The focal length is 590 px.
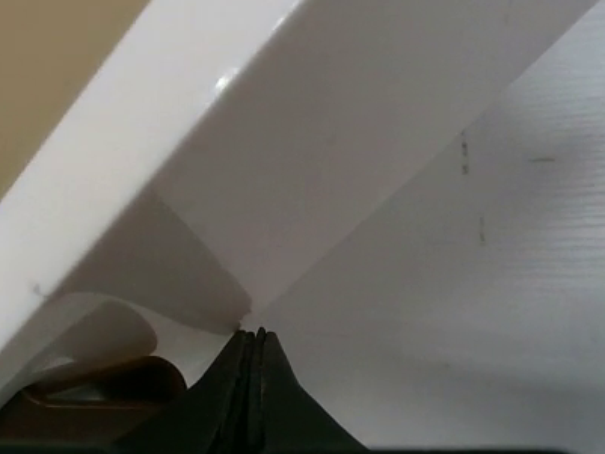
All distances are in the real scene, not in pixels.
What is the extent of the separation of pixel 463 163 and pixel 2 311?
21.4 cm

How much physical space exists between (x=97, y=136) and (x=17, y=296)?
3.2 cm

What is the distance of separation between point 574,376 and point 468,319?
4.9 cm

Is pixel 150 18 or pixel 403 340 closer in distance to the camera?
pixel 150 18

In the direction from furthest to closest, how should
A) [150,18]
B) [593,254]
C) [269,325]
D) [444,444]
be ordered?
[269,325], [444,444], [593,254], [150,18]

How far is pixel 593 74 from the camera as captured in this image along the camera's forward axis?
0.817 feet

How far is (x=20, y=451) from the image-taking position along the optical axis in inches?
1.26

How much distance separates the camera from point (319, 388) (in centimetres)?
29.4

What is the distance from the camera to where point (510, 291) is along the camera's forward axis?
0.845ft

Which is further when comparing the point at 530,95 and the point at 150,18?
the point at 530,95

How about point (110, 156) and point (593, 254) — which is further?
point (593, 254)

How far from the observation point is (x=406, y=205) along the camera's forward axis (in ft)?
0.92

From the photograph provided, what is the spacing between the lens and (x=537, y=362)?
0.25m

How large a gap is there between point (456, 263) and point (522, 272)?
0.093ft

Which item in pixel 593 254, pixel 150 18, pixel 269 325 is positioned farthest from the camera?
pixel 269 325

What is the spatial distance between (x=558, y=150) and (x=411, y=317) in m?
0.10

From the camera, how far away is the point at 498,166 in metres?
0.26

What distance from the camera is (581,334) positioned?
0.24 m

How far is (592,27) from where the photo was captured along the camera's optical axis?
25.0cm

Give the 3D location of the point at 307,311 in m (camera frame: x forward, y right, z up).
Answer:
(0.299, 0.002, -0.043)

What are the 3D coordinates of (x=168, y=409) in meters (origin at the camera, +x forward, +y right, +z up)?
(0.093, -0.022, -0.030)

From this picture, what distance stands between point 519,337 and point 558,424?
0.04 m

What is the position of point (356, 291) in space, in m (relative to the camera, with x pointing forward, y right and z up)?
(0.288, 0.026, -0.032)
